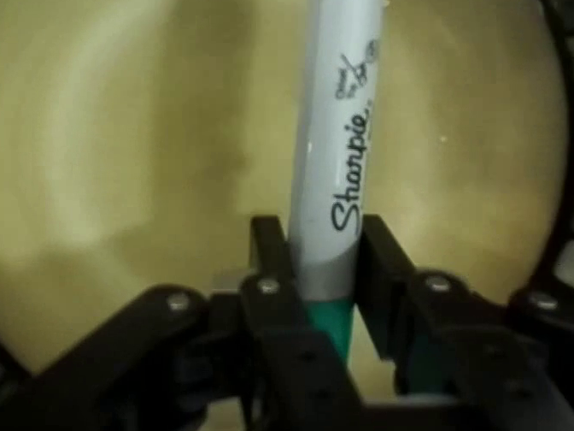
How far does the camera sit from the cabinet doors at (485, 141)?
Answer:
no cabinet doors in view
Find a green marker and give the pixel.
Answer:
(336, 135)
Estimate depth: the spot at pixel (412, 171).
Answer:
around 19.4 centimetres
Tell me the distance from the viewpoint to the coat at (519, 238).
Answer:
not found
